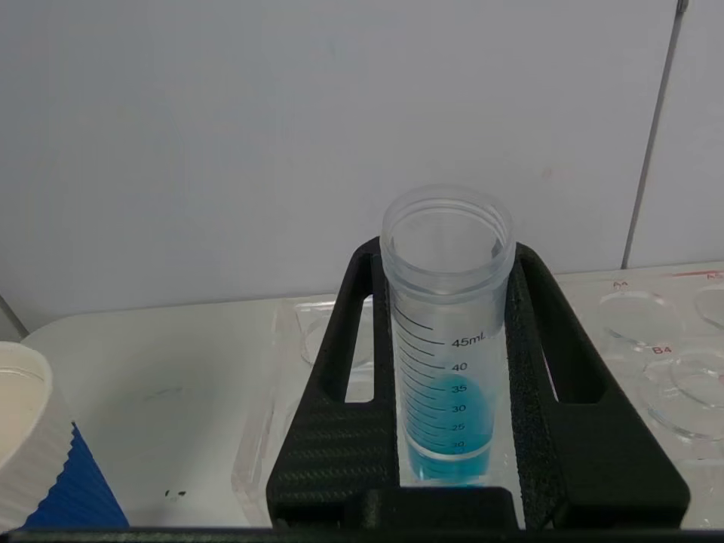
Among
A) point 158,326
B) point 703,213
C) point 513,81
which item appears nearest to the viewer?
point 513,81

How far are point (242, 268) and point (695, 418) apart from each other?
29.7cm

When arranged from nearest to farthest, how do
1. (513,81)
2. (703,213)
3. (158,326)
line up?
(513,81), (703,213), (158,326)

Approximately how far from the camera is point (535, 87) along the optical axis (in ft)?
0.86

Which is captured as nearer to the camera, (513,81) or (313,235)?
(513,81)

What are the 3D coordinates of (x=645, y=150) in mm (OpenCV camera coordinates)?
(171, -73, 279)

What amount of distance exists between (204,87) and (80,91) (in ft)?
0.24

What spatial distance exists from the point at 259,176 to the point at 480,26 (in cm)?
15.8

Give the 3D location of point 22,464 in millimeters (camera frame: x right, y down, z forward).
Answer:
(-107, 61, 163)

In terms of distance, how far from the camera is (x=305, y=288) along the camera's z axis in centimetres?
36.4

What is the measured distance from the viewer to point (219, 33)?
261 millimetres

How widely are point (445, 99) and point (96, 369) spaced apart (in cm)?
28.1

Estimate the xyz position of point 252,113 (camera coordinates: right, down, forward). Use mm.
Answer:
(-63, -92, 288)

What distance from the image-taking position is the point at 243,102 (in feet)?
0.93

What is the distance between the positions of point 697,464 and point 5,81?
0.42 m

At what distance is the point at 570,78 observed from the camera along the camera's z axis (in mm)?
256

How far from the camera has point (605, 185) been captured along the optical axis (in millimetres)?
297

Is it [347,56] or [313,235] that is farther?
[313,235]

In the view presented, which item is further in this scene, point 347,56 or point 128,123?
point 128,123

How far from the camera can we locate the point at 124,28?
266 millimetres

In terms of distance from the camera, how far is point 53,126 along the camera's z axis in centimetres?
30.6

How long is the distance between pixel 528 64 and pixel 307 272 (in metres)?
0.20

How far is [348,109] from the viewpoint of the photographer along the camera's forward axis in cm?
28.0
